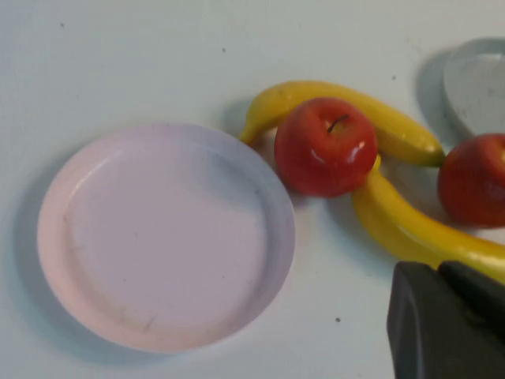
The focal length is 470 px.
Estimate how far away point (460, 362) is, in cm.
6.8
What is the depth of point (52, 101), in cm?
39.9
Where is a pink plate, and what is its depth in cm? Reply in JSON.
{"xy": [166, 236], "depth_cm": 35.5}
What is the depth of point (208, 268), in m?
0.348
